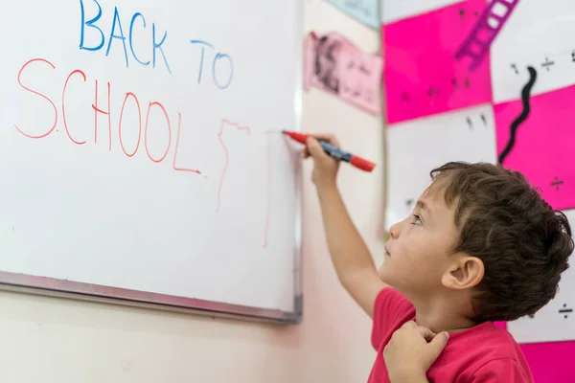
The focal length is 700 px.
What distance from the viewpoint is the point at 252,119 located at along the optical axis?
1134 mm

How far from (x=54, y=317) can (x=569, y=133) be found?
0.85 metres

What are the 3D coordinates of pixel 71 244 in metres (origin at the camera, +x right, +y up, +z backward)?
(-0.26, -0.07, -0.85)

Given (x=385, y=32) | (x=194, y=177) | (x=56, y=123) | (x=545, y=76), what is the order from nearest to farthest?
1. (x=56, y=123)
2. (x=194, y=177)
3. (x=545, y=76)
4. (x=385, y=32)

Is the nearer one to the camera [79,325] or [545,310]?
[79,325]

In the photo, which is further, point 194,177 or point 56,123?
point 194,177

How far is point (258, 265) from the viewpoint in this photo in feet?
3.62

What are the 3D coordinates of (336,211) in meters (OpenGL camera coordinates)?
(0.08, -0.03, -1.18)

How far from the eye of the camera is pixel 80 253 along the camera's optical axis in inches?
33.9

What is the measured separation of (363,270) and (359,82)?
0.44m

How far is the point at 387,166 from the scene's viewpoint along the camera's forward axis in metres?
1.40

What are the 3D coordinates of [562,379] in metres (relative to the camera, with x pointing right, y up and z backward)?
(0.43, -0.30, -1.10)

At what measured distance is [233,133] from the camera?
1.09 metres

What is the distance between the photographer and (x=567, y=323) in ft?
3.64

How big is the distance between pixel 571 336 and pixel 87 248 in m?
0.75

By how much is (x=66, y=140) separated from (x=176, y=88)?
21cm

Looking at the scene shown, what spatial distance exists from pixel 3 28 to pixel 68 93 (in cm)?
11

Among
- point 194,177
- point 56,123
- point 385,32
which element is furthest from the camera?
point 385,32

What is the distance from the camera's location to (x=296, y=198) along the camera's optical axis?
1205mm

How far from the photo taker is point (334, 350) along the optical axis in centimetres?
125

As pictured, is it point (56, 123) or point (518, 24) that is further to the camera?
point (518, 24)

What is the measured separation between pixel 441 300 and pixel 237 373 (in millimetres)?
330

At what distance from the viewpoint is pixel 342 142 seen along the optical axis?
136 cm
